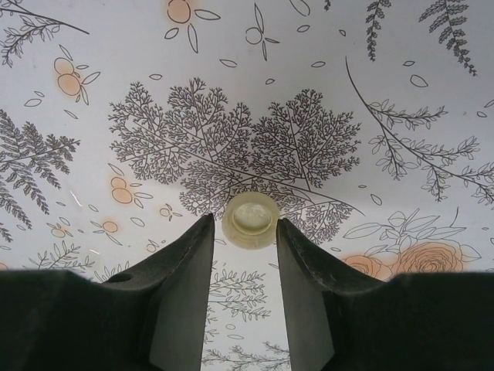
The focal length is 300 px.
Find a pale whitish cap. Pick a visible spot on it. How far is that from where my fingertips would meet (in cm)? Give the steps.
Where the fingertips would meet: at (244, 223), depth ≈ 14.9 cm
Pale whitish cap: at (251, 216), depth ≈ 15.7 cm
Forward = object depth - fingertip depth = 15.7 - 14.9 = 0.8 cm
Right of the fingertips ≈ 0.3 cm
Down from the fingertips ≈ -0.2 cm
Total distance = sqrt(forward^2 + right^2 + down^2) = sqrt(0.8^2 + 0.3^2 + (-0.2)^2) = 0.9 cm
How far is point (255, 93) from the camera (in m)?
0.135
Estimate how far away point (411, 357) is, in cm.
3.3
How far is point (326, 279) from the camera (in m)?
0.074
